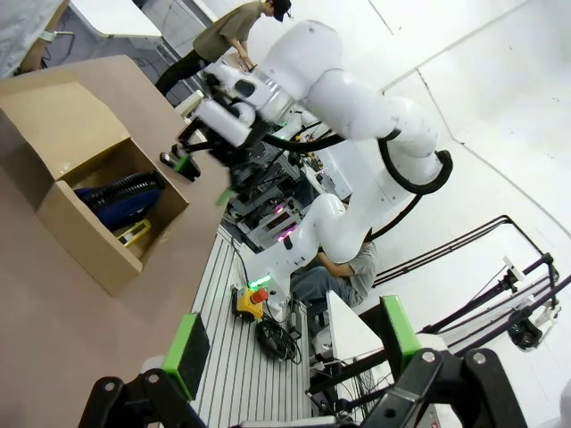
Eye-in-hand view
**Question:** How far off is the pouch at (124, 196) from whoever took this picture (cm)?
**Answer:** 46

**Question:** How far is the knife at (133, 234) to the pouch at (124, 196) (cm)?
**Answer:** 13

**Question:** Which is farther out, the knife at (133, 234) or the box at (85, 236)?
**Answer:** knife

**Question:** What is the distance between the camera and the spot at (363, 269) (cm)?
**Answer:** 244

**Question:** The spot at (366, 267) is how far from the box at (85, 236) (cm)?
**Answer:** 227

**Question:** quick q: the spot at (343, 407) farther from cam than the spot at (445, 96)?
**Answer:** no

